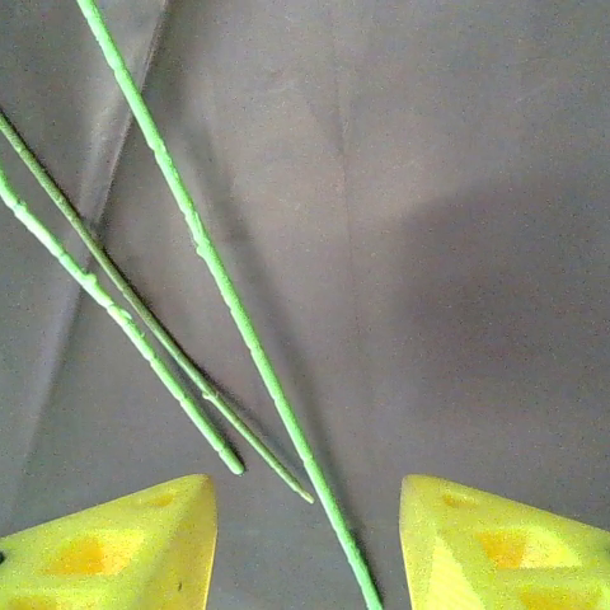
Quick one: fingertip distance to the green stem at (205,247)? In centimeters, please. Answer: 11.3
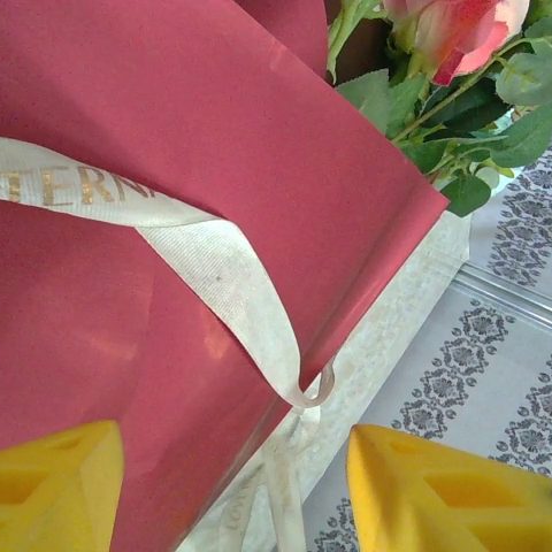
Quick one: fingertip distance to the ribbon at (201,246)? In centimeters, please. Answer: 6.9
